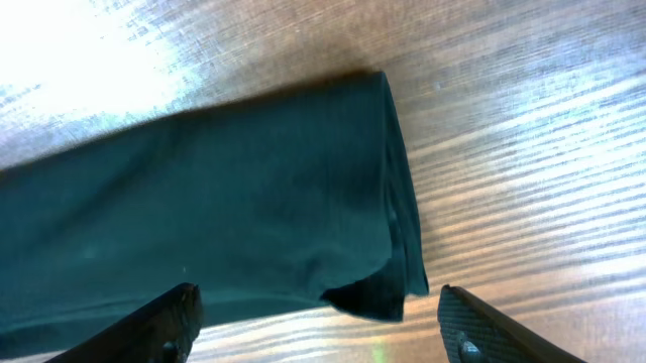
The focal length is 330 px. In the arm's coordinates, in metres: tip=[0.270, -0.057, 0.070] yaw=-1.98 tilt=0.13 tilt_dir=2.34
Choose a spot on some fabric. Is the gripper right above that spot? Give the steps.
Fabric: pixel (243, 200)
Going straight down, the gripper lands at: (328, 174)
Gap right in the image: about -0.044 m
Gap up in the image: about -0.018 m
Image right, in the arm's axes = (cos(yaw), sin(yaw)) = (cos(-1.98), sin(-1.98)) = (-0.398, -0.917)
Image up, in the arm's axes = (-sin(yaw), cos(yaw)) = (0.917, -0.398)
Move = gap right * image right + gap up * image up = -0.044 * (-0.398, -0.917) + (-0.018) * (0.917, -0.398) = (0.001, 0.048) m
New position = tip + move = (0.270, -0.057) + (0.001, 0.048) = (0.271, -0.009) m
Distance to move = sqrt(0.001^2 + 0.048^2) = 0.048 m
Lined up (within 0.02 m)? 0.048 >= 0.02, so no
